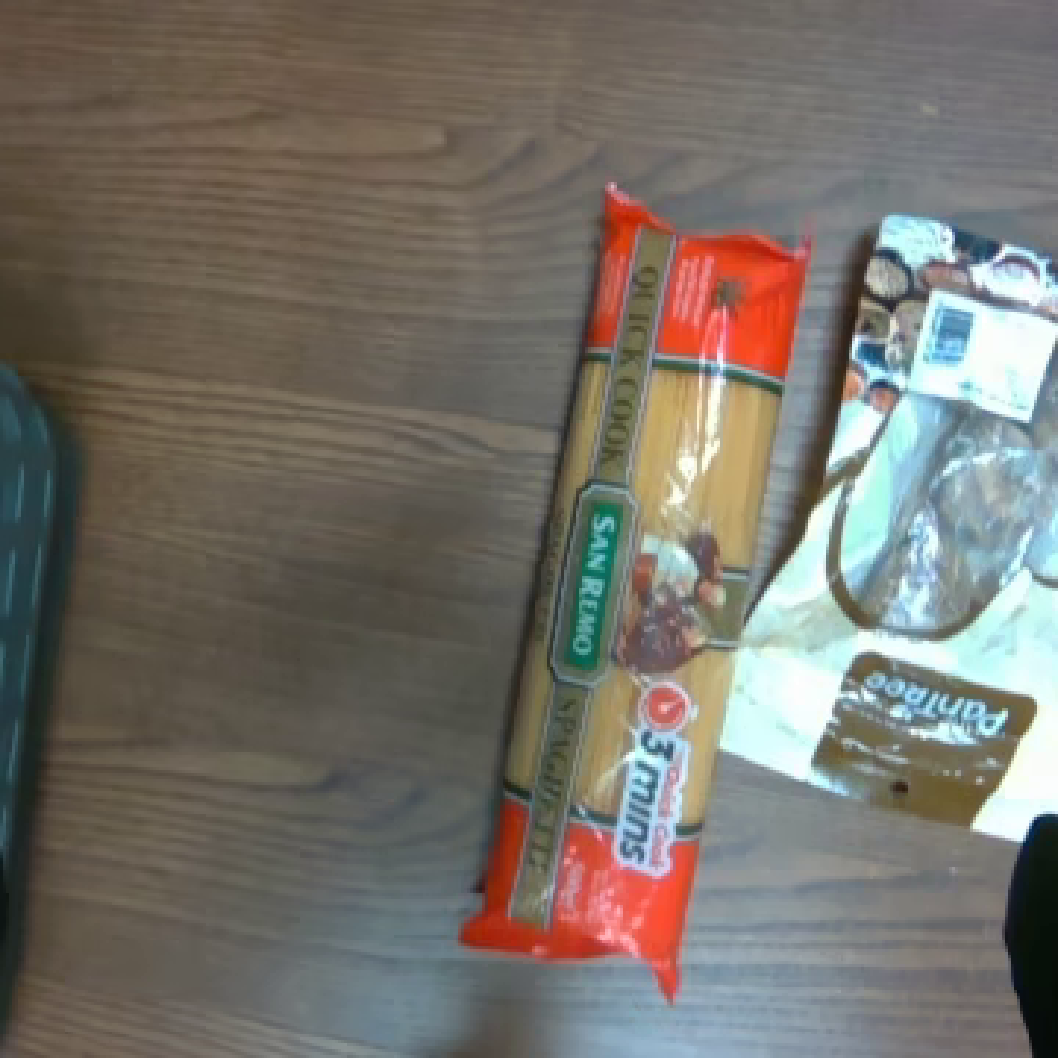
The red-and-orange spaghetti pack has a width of 8.3 cm.
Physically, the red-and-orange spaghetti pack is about 28.7 cm in length.
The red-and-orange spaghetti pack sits 36.9 cm from the camera.
